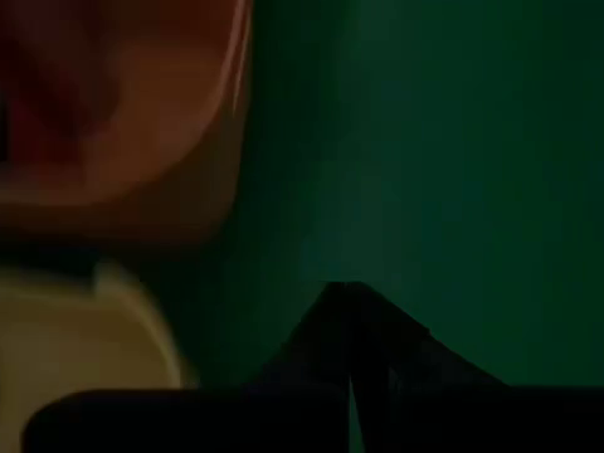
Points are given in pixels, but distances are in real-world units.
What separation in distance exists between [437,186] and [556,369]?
0.404ft

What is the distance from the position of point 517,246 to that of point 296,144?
0.499ft

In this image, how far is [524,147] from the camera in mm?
271

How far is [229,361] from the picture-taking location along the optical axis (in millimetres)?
221

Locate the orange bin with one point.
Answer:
(87, 189)

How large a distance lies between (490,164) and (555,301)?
9.4 centimetres

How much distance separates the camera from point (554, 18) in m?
0.312

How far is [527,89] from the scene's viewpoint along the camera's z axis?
28.8 cm

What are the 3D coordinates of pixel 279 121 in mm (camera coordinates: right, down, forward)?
(-15, -71, 275)

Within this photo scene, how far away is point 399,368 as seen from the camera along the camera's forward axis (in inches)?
2.44

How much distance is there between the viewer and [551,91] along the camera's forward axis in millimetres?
287

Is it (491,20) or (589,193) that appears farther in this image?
(491,20)

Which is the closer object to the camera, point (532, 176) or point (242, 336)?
point (242, 336)

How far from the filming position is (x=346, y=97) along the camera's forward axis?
11.16 inches

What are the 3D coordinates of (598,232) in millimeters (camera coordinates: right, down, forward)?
(183, 4, 248)

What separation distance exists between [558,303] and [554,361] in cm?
3.3

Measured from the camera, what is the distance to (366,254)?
24.4cm

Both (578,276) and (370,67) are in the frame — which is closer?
(578,276)
